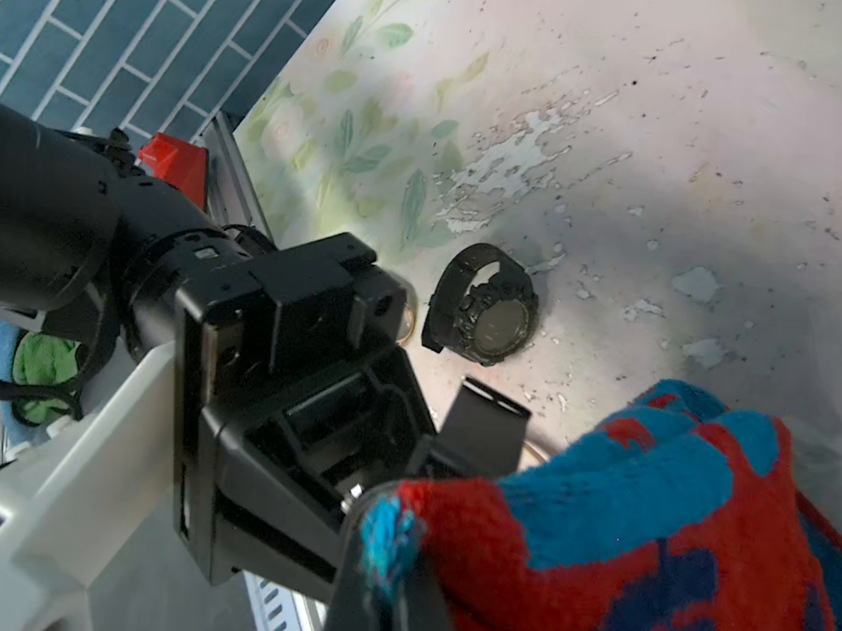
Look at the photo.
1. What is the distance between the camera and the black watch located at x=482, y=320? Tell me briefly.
Maybe 33.7 cm.
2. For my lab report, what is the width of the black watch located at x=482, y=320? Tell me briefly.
Roughly 6.6 cm.
